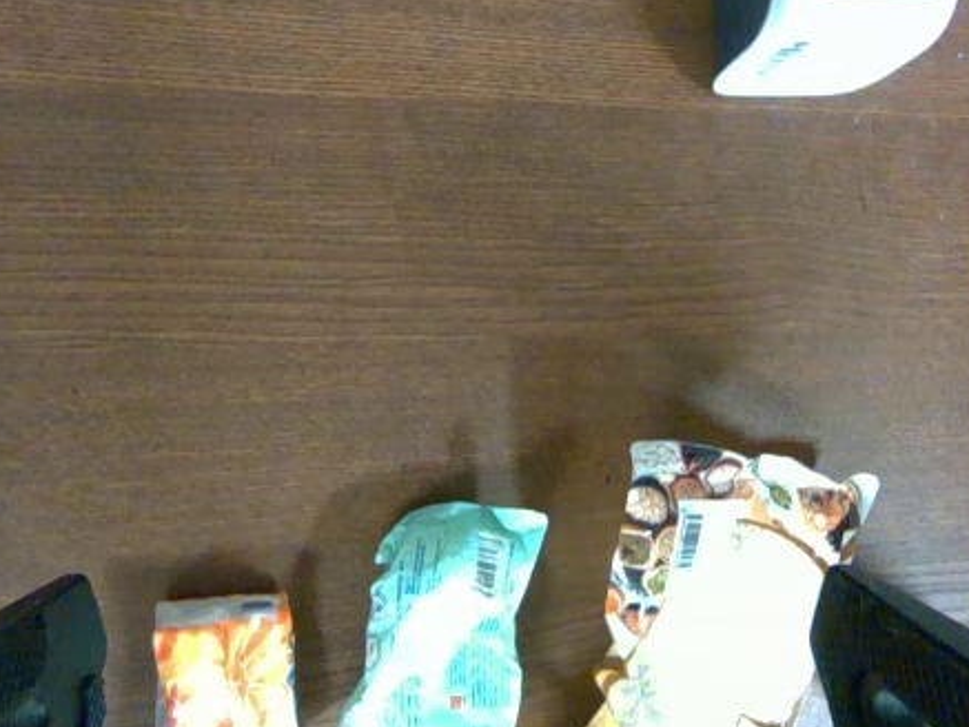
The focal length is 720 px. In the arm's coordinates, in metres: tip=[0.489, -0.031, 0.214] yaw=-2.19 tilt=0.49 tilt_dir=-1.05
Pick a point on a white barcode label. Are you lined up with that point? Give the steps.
White barcode label: at (493, 546)
Going straight down, the gripper lands at: (348, 426)
Gap right in the image ≈ 0.056 m
Gap up in the image ≈ -0.045 m
Image right, in the arm's axes = (cos(yaw), sin(yaw)) = (cos(-2.19), sin(-2.19)) = (-0.580, -0.814)
Image up, in the arm's axes = (-sin(yaw), cos(yaw)) = (0.814, -0.580)
Move = gap right * image right + gap up * image up = 0.056 * (-0.580, -0.814) + (-0.045) * (0.814, -0.580) = (-0.069, -0.019) m
Goal = tip + move = (0.489, -0.031) + (-0.069, -0.019) = (0.420, -0.050) m
Length of the move = sqrt((-0.069)^2 + (-0.019)^2) = 0.072 m
Lined up (within 0.02 m)? 0.072 >= 0.02, so no
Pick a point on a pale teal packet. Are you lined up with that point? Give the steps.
Pale teal packet: at (433, 701)
Going straight down, the gripper lands at: (348, 426)
Gap right in the image ≈ 0.032 m
Gap up in the image ≈ -0.107 m
Image right, in the arm's axes = (cos(yaw), sin(yaw)) = (cos(-2.19), sin(-2.19)) = (-0.580, -0.814)
Image up, in the arm's axes = (-sin(yaw), cos(yaw)) = (0.814, -0.580)
Move = gap right * image right + gap up * image up = 0.032 * (-0.580, -0.814) + (-0.107) * (0.814, -0.580) = (-0.106, 0.036) m
Goal = tip + move = (0.489, -0.031) + (-0.106, 0.036) = (0.383, 0.005) m
Length of the move = sqrt((-0.106)^2 + 0.036^2) = 0.112 m
Lined up (within 0.02 m)? 0.112 >= 0.02, so no
